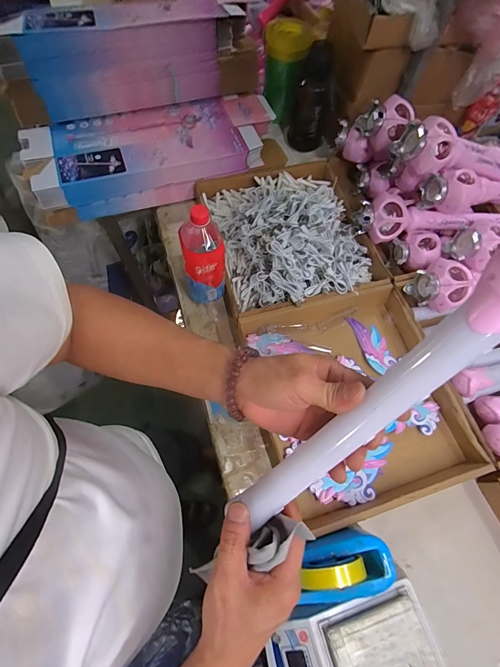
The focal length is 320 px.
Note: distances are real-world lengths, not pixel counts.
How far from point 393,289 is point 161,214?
571mm

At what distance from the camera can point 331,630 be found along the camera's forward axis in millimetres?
420

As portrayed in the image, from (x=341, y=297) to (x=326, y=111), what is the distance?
1.650 feet

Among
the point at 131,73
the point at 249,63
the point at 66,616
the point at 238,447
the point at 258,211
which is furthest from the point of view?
the point at 249,63

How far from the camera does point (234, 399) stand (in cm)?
28.3

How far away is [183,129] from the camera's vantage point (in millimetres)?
774

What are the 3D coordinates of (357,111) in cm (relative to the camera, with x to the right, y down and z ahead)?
(26.4, -54.5, 78.3)

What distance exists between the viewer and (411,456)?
571 mm

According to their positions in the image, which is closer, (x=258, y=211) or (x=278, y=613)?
(x=278, y=613)

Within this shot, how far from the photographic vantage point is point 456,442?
58.8 cm

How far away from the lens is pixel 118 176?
27.53 inches

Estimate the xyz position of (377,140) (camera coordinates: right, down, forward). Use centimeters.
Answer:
(28.5, -43.3, 71.6)

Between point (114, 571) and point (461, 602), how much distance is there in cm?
53.6

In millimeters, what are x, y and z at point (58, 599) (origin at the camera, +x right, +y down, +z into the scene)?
(-135, 187, 225)

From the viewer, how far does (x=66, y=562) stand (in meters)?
0.24

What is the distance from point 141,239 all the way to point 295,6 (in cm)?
93.8

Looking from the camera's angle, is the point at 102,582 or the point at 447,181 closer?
the point at 102,582

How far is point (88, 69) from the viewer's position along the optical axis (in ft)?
2.31

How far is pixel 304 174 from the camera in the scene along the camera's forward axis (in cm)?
82.8

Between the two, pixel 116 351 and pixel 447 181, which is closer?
pixel 116 351

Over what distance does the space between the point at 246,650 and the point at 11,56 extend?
3.366 ft

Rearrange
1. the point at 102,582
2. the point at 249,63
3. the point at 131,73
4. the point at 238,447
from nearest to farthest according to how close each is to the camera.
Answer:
1. the point at 102,582
2. the point at 238,447
3. the point at 131,73
4. the point at 249,63

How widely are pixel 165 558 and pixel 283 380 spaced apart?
0.807 ft
